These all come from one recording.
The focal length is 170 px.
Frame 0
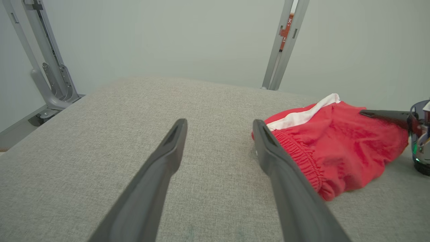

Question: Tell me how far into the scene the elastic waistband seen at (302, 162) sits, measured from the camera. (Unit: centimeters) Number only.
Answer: 16.7

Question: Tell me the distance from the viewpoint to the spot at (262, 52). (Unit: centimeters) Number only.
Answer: 69.5

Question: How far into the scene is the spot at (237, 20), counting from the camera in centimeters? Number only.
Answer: 63.8

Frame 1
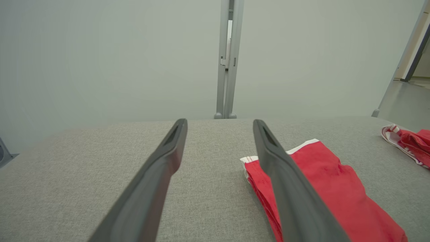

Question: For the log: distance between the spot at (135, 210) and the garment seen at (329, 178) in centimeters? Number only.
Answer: 27.6

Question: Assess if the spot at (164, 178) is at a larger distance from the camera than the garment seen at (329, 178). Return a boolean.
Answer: false

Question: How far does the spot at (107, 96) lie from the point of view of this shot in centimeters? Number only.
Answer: 68.5

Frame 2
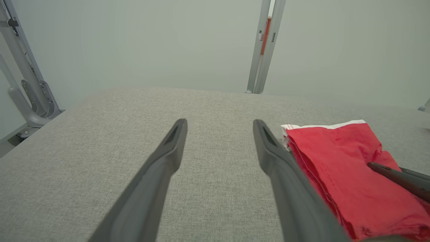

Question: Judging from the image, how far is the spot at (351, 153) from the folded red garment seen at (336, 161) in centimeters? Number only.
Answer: 5.8

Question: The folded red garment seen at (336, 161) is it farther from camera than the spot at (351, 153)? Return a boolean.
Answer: false

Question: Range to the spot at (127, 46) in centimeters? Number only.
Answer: 68.8

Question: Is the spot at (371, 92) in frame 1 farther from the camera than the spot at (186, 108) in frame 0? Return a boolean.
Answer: true

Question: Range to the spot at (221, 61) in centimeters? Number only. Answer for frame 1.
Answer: 70.4

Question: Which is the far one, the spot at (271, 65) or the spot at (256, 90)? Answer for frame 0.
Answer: spot at (271, 65)

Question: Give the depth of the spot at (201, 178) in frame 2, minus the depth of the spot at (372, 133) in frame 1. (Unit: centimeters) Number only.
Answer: -22.0

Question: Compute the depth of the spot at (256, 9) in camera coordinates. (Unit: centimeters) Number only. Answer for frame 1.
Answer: 63.0

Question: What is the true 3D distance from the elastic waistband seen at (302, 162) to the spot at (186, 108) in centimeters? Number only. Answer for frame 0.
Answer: 22.2

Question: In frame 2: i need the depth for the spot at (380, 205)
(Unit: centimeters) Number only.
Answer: 16.5

